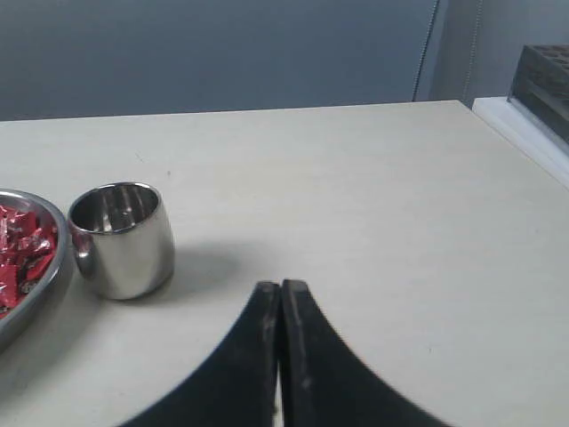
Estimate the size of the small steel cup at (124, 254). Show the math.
Physical size: about 9.2 cm
Edges: (111, 184), (133, 297)
Size in pixels = sqrt((133 - 111)^2 + (297 - 184)^2) = 115 px
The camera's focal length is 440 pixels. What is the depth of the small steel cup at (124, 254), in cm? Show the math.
Depth = focal length * physical size / size in pixels = 440 * 9.2 / 115 = 35.2 cm
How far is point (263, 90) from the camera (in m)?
1.013
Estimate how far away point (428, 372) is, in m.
0.305
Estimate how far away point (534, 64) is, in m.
0.619
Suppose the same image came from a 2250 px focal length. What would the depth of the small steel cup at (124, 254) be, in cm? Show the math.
Depth = focal length * physical size / size in pixels = 2250 * 9.2 / 115 = 180.0 cm
